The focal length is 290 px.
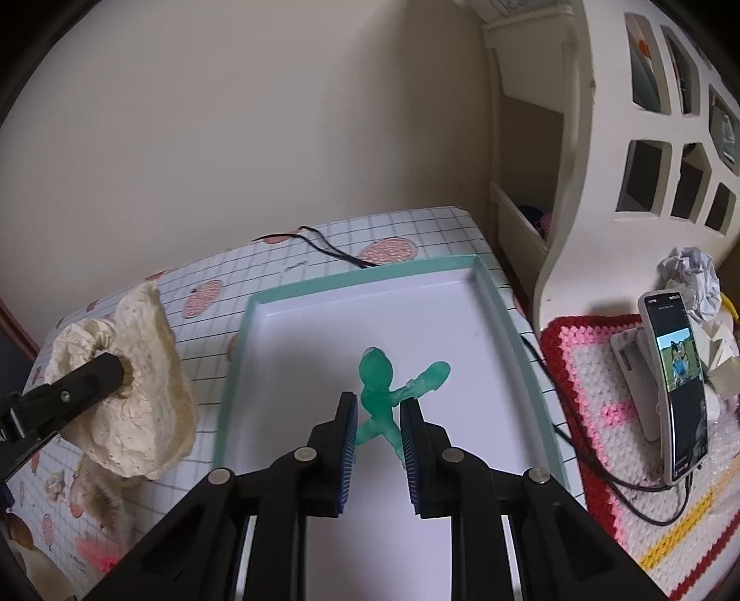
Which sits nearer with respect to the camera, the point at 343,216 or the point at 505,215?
the point at 505,215

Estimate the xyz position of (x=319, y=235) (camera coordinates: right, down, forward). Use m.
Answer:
(-0.078, -0.126, 0.376)

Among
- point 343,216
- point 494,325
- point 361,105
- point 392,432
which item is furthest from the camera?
point 343,216

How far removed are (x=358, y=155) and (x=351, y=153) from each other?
1.1 centimetres

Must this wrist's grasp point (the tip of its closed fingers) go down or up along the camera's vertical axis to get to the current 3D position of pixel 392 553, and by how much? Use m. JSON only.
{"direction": "down", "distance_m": 0.106}

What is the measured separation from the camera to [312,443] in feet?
0.282

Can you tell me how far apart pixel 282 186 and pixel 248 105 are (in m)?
0.156

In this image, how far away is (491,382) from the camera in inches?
7.91

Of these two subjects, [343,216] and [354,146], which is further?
[343,216]

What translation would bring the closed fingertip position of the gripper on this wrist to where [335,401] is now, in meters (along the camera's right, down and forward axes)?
(-0.032, 0.021, 0.084)

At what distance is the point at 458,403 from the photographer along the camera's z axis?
19.6 cm

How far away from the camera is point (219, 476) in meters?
0.064

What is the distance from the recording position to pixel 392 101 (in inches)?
12.44

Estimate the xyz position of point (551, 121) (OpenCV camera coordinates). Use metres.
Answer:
(0.281, -0.327, 0.300)

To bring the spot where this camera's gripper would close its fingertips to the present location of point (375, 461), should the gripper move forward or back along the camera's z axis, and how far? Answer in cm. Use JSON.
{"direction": "forward", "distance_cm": 5.0}

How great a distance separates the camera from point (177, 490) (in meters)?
0.176

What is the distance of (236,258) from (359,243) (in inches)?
7.62

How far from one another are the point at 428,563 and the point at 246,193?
53.0cm

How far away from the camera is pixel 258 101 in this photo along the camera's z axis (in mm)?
293

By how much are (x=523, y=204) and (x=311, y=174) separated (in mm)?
361

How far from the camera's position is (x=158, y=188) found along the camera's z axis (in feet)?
1.194

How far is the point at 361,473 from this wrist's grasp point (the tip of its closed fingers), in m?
0.079

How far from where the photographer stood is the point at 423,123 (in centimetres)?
34.2

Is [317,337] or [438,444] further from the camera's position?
[317,337]

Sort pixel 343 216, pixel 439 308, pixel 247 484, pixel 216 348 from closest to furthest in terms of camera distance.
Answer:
pixel 247 484 < pixel 439 308 < pixel 216 348 < pixel 343 216

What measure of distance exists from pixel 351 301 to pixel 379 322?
0.041 m

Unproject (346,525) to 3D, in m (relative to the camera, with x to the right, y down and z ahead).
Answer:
(-0.019, 0.131, 0.153)
